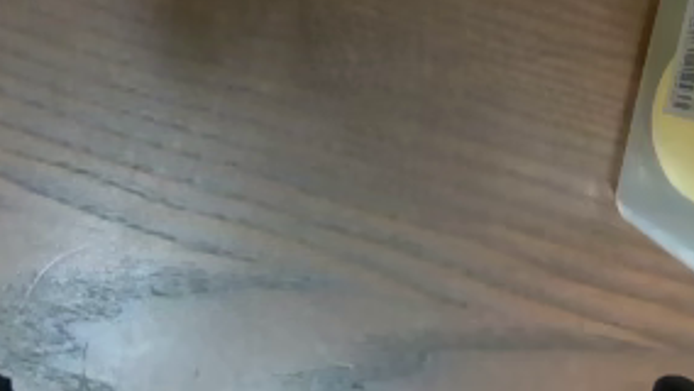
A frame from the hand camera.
Question: the spot at (333, 182) further than 43 cm from cam
(Y/N)
Answer: N

Question: What distance separates the spot at (379, 287) from the camera? Give it in cm. Just the number.
Answer: 23.9

Question: how far away is the spot at (565, 265) from the spot at (360, 164)
Give it in cm. Just the number.
Answer: 7.1

Question: please estimate depth for the spot at (565, 265)
Give it in cm. Just the number.
Answer: 24.5

Question: For this image, determine the depth of the spot at (360, 164). Give it in cm. Just the number.
Answer: 23.0

Question: Please report the distance between the lens and the spot at (257, 79). Give it in cm. Just the number.
Answer: 22.0

Question: Depth to the spot at (558, 116), please. Give it in cm. Just the number.
Answer: 23.4

